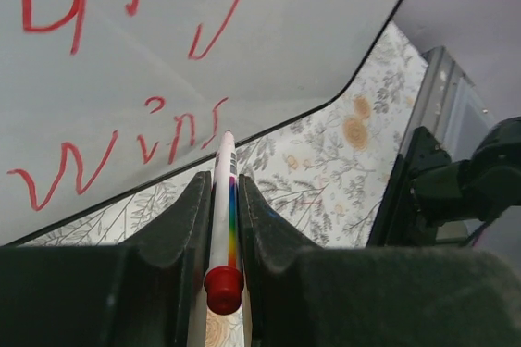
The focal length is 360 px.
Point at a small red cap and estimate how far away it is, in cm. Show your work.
Location: (224, 280)
Edge pixels: (223, 266), (223, 314)
Size in the image = 314 - 266 = 48 px
Physical size ≈ 1.1 cm
Depth = focal length * physical size / size in the image = 360 * 1.1 / 48 = 8.3 cm
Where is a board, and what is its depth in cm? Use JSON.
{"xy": [109, 42], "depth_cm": 13.0}
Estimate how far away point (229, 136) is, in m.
0.20
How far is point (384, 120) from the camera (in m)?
0.44
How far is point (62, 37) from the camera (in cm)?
11.7
